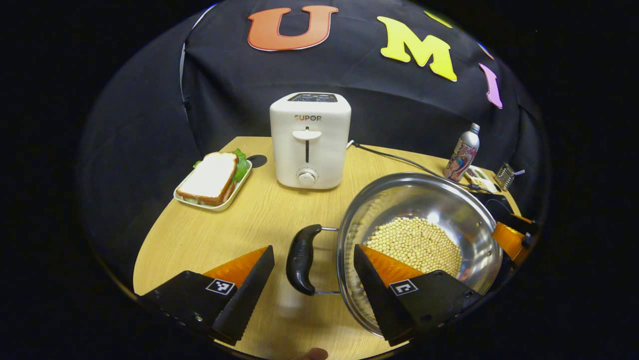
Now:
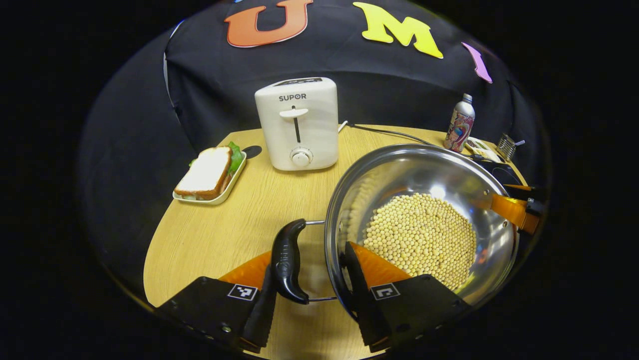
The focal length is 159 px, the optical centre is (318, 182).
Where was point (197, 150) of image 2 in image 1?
[202, 150]
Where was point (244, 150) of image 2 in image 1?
[250, 158]
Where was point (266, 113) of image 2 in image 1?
[279, 128]
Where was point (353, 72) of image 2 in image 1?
[365, 90]
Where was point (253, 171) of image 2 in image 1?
[257, 182]
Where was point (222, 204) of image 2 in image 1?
[224, 212]
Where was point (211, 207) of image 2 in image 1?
[213, 213]
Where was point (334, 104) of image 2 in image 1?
[346, 128]
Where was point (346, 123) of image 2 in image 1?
[352, 142]
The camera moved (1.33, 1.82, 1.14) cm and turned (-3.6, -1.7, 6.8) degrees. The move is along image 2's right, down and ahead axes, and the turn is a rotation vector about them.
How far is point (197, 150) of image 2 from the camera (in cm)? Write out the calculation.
Same point in image 1: (202, 150)
Lens distortion: too large to triangulate
Depth ≈ 48.3 cm
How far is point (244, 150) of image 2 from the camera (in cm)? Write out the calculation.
Same point in image 1: (250, 158)
Lens distortion: too large to triangulate
Depth ≈ 34.0 cm
